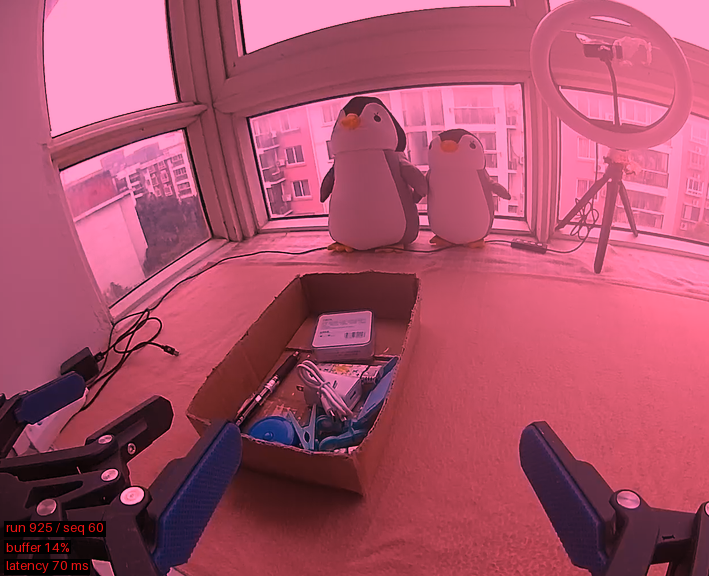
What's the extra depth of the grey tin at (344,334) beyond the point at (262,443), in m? 0.158 metres
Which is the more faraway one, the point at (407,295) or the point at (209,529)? the point at (407,295)
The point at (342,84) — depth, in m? 0.642 metres
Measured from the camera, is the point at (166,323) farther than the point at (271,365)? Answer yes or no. yes
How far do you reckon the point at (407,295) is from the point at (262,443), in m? 0.263 metres
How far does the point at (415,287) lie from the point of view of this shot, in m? 0.422 metres
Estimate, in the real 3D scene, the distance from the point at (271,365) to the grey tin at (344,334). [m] 0.099 metres
